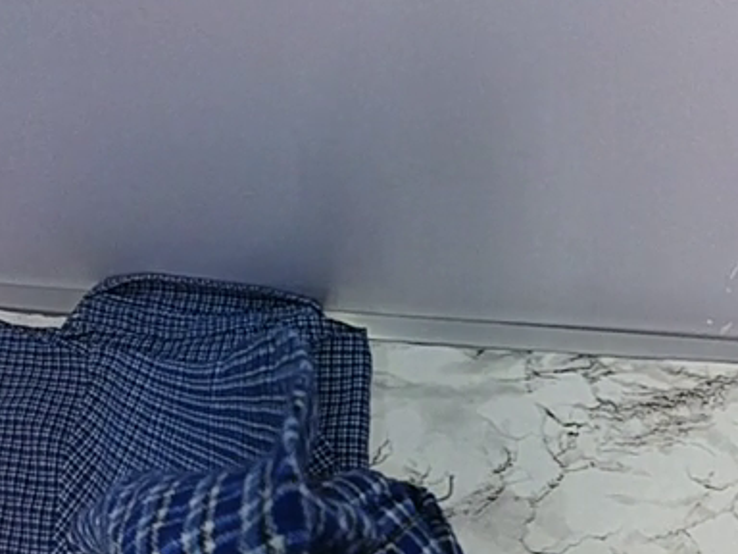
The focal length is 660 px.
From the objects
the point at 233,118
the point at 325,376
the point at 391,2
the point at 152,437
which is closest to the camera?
the point at 391,2

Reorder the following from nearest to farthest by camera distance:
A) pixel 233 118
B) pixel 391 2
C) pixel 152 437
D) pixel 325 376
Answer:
pixel 391 2 < pixel 233 118 < pixel 152 437 < pixel 325 376

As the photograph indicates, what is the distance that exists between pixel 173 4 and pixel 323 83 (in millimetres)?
86

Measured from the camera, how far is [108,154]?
373mm

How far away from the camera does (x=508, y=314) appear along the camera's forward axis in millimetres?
464

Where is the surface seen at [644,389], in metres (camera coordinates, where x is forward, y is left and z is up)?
(0.431, -0.193, -0.078)

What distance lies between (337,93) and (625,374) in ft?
0.909

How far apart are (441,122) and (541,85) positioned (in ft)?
0.184

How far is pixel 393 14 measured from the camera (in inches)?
11.48

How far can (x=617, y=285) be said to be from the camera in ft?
1.407

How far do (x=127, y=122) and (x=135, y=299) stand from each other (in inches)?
5.88

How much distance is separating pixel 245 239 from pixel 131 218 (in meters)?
0.077

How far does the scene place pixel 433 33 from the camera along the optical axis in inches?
11.71

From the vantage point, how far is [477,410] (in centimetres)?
42.2

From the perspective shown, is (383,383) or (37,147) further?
(383,383)

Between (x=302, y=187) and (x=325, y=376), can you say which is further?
(x=325, y=376)

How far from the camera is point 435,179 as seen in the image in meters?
0.370

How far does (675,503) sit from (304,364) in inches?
10.10

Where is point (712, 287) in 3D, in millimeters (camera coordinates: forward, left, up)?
(423, -241, -6)

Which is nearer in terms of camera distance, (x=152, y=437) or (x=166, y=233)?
(x=152, y=437)

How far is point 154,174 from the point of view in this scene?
384mm

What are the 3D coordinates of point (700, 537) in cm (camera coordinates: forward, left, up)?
(36.4, -21.1, -16.6)

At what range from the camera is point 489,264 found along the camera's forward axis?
1.393 ft
